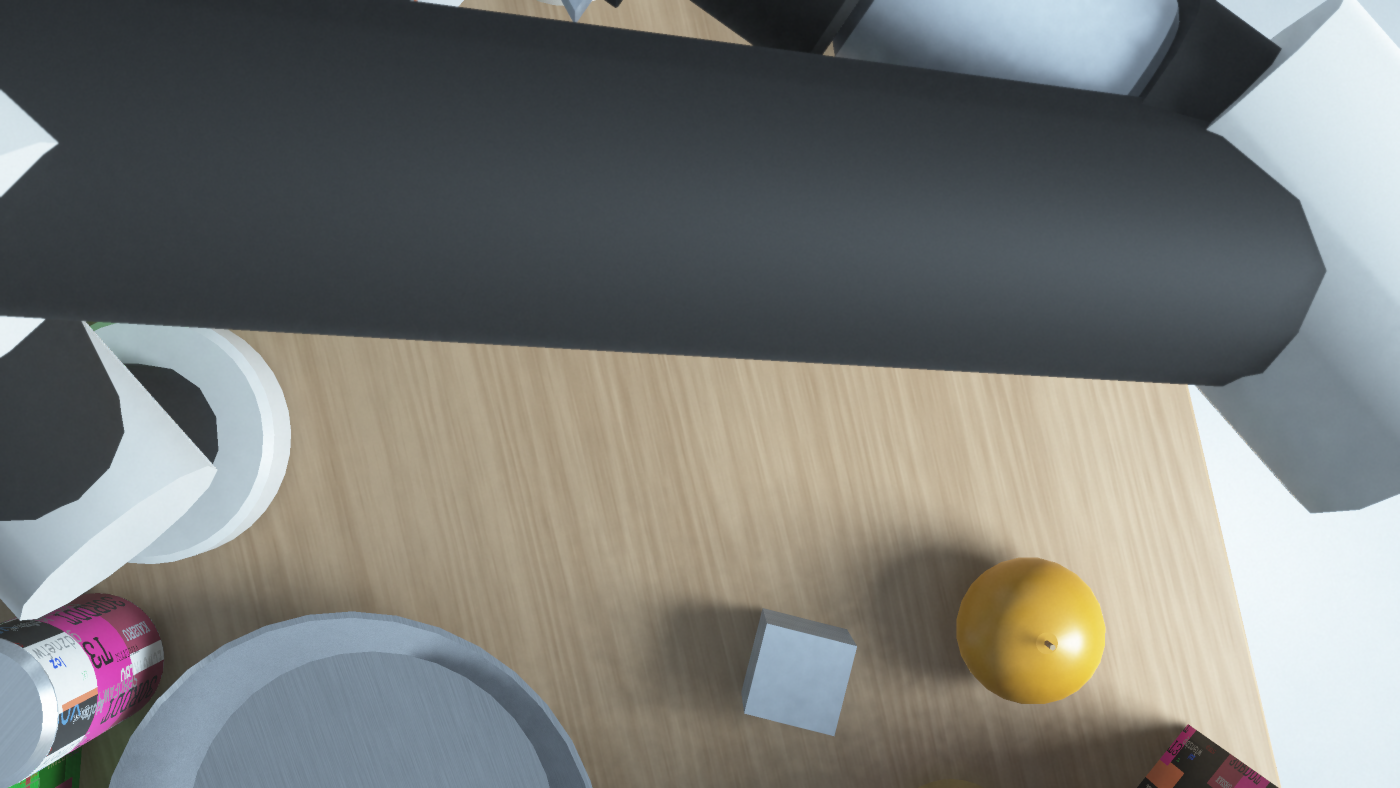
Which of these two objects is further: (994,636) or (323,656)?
(323,656)

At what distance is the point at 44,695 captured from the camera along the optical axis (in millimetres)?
567

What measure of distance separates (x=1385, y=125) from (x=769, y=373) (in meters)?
0.391

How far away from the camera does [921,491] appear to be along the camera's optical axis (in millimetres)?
687

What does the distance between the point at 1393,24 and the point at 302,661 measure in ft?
4.047

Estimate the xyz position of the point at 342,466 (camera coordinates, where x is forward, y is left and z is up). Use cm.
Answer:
(68.7, 18.0, -3.6)

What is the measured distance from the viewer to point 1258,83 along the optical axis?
32.1cm

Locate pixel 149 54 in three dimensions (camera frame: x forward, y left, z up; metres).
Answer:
(0.244, 0.098, 0.061)

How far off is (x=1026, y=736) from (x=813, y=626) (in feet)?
0.410

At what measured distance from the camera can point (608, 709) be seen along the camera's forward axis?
0.688 metres

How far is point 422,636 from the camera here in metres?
0.652

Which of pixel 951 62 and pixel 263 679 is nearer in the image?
pixel 951 62

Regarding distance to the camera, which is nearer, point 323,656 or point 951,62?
point 951,62

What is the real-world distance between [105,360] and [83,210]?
32.5 cm

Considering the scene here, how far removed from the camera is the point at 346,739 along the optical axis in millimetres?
684

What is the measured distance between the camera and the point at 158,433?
536mm

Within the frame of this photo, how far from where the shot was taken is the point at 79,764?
2.251ft

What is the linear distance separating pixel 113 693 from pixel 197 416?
0.132m

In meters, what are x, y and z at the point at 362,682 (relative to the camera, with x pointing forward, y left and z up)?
(0.684, 0.169, -0.144)

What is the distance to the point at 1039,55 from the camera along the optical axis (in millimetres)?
329

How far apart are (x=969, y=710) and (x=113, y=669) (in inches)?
16.17

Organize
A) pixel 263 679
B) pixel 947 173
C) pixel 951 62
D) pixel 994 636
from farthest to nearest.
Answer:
pixel 263 679 > pixel 994 636 > pixel 951 62 > pixel 947 173

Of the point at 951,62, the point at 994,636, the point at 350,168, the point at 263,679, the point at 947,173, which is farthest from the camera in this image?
the point at 263,679
